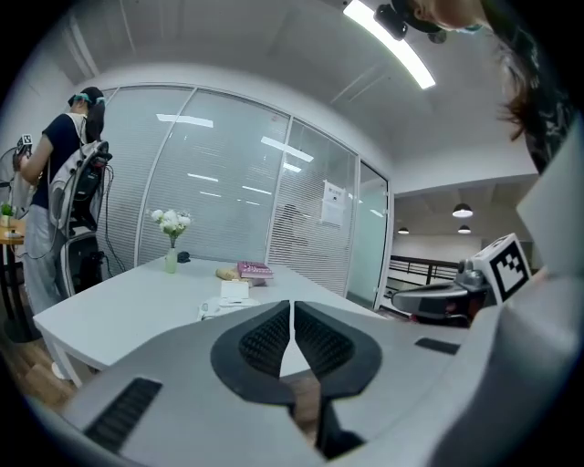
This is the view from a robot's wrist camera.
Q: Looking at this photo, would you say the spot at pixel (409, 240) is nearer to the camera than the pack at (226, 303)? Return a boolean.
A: False
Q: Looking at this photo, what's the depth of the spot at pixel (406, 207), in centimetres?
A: 284.8 centimetres
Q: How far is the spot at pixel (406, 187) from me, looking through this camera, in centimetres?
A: 210.6 centimetres
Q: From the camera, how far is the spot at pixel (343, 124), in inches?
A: 68.0 inches
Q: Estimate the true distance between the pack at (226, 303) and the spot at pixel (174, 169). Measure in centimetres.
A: 121.1 centimetres
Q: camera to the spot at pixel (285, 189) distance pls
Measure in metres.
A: 1.305 metres
